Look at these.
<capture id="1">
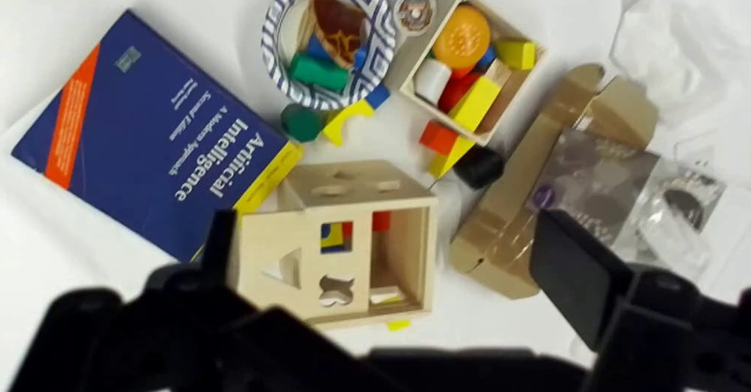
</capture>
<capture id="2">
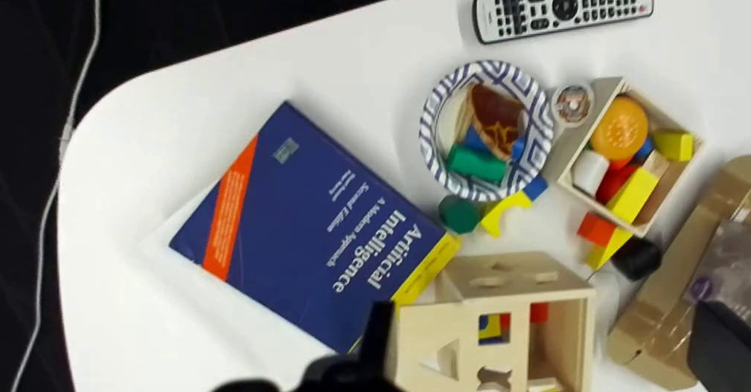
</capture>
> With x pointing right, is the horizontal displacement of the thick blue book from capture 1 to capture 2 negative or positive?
positive
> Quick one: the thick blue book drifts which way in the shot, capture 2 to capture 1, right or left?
left
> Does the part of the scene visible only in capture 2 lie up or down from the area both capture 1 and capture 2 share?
up
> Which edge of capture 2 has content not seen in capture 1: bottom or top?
top
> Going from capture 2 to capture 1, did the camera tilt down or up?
down
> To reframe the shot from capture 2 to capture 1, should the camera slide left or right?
right
